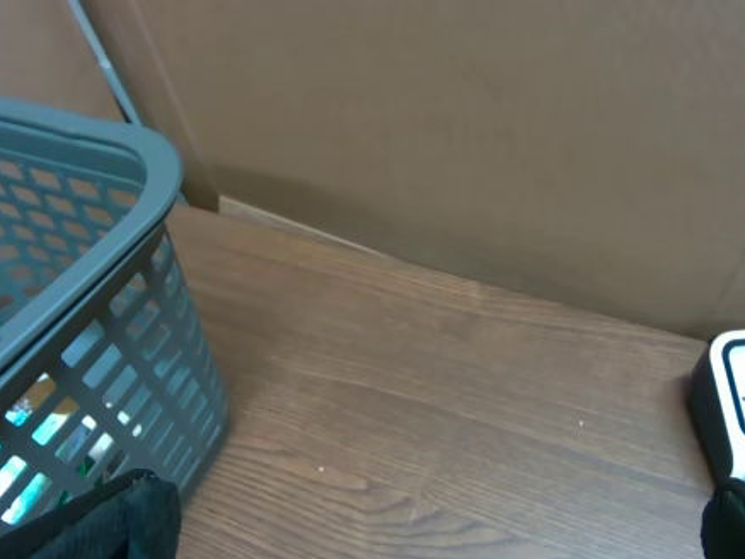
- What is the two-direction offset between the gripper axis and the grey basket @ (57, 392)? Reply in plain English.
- Move the gripper 19.8 cm left and 9.4 cm down.
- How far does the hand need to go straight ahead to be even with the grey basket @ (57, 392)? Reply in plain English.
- That'd be 16.7 cm.
